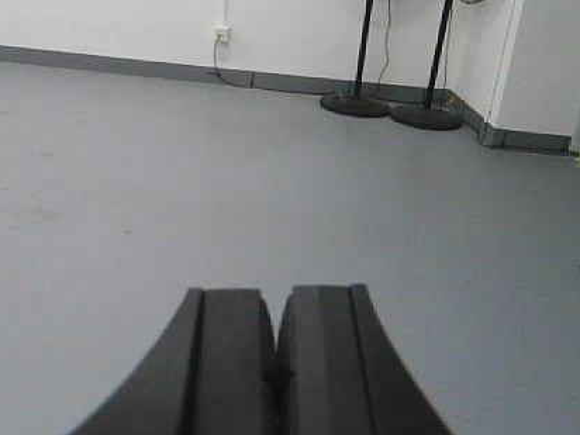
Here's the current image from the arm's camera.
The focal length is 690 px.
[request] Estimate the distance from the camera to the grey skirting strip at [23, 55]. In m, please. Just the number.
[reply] 3.86
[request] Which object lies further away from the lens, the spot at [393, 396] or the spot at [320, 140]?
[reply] spot at [320, 140]
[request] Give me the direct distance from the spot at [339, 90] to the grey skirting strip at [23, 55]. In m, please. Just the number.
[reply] 1.81
